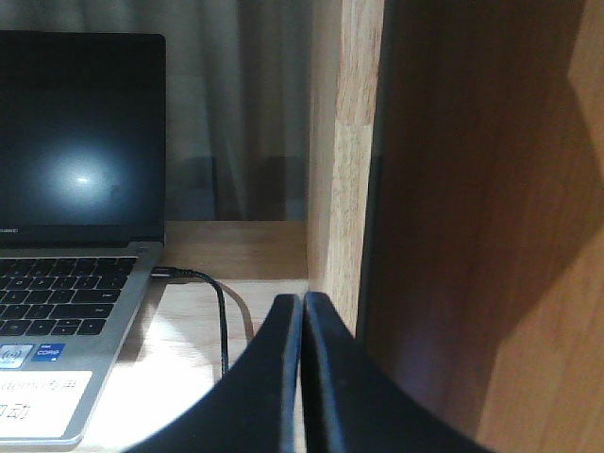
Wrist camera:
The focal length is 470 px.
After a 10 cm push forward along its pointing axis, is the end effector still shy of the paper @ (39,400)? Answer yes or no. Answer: Yes
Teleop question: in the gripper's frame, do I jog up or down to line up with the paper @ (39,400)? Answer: Down
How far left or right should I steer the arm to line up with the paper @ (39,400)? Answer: Left by 0.173 m
